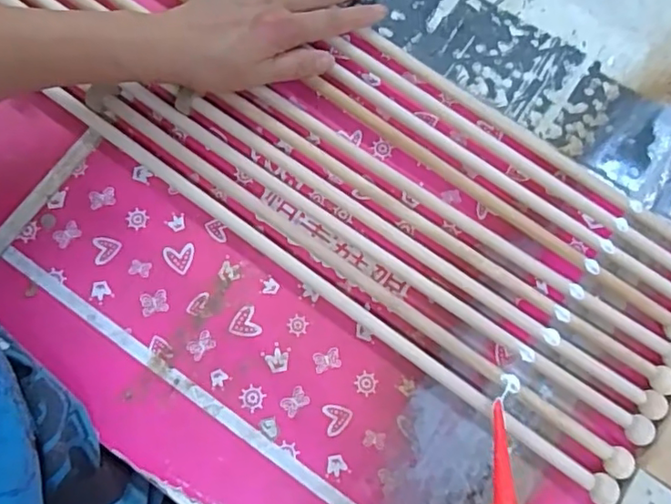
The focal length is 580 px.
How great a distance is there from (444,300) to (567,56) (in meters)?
0.225

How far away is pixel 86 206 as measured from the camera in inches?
16.45

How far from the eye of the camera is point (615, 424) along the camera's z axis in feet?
1.339

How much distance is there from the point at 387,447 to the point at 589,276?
0.613 feet

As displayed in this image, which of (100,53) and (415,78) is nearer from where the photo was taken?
(100,53)

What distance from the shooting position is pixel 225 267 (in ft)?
1.368

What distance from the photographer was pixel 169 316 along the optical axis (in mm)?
409

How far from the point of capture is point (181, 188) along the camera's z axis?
0.422 meters

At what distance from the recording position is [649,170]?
443 millimetres

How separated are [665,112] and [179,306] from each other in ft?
1.319

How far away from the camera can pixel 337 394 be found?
40.9 cm

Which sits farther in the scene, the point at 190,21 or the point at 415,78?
the point at 415,78

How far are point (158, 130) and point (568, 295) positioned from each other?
32.1 centimetres

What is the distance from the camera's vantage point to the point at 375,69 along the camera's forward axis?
17.40 inches

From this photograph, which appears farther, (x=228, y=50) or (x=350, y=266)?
(x=350, y=266)

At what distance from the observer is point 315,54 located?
1.360 feet

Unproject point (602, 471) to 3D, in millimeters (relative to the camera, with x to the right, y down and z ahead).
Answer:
(174, 140, 400)

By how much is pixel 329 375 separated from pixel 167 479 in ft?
0.405

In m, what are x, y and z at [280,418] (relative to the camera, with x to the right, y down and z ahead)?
(-0.037, 0.110, 0.405)

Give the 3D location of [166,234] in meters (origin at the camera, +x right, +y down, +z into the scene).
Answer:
(-0.124, -0.014, 0.419)

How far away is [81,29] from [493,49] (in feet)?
1.016
